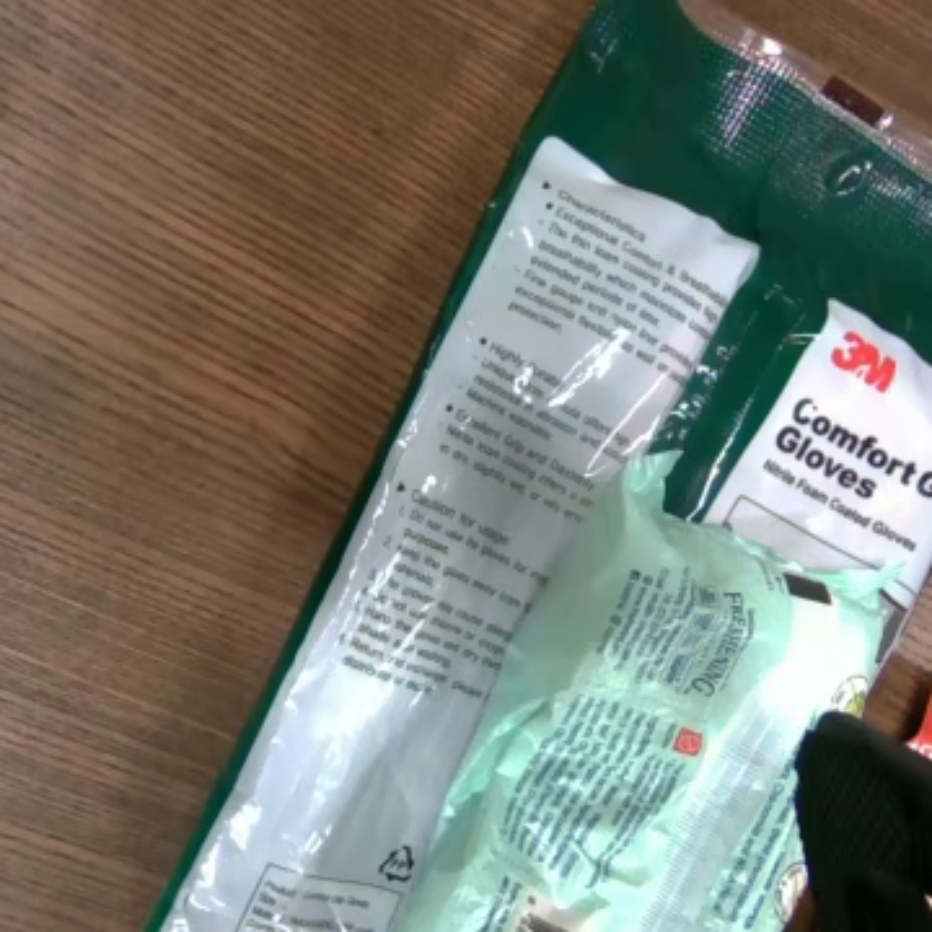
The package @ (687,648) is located 0.080 metres from the end effector's fingertips.
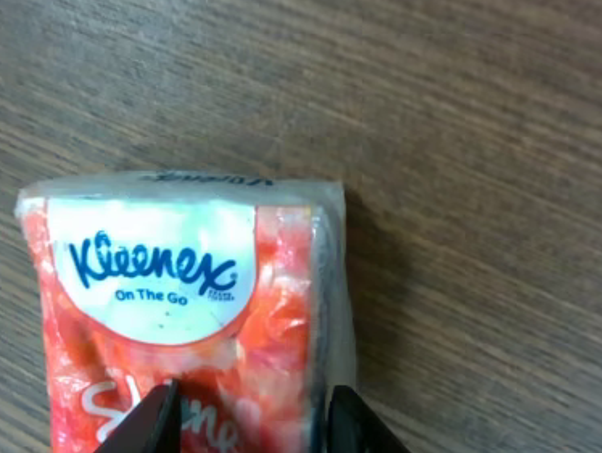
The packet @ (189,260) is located 0.033 metres from the end effector's fingertips.
